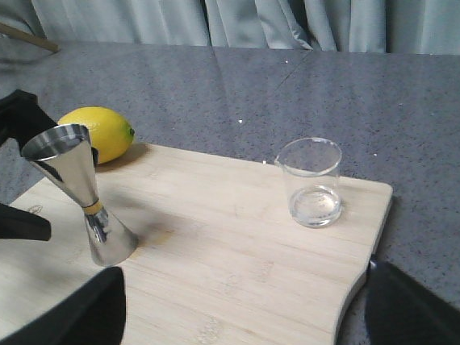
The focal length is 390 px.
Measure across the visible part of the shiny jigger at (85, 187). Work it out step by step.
Real size ≈ 12.1 cm
Edges: (47, 131), (130, 253)
Size in pixels = √((130 - 47)² + (253 - 131)²) = 148 px
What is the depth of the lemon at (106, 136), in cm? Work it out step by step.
Real size ≈ 6.7 cm
Edges: (78, 108), (123, 152)
Size in pixels = √((123 - 78)² + (152 - 108)²) = 63 px
Depth = focal length · real size / size in pixels = 390 · 6.7 / 63 = 41.5 cm
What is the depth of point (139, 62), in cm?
75.4
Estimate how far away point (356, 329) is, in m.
0.275
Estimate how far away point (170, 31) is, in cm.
78.7
